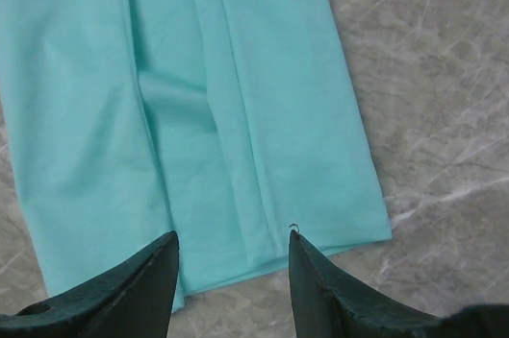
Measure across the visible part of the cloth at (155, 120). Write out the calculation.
Actual size ≈ 25.3 cm
Opposite edges: (10, 150), (350, 82)
Apparent size = √((350 − 10)² + (150 − 82)²) = 347 px
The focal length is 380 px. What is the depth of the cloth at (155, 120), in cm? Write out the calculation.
Distance = focal length × actual size ÷ apparent size = 380 × 25.3 ÷ 347 = 27.7 cm
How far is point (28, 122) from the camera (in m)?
0.287
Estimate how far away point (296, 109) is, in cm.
25.0
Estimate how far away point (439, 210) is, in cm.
24.7
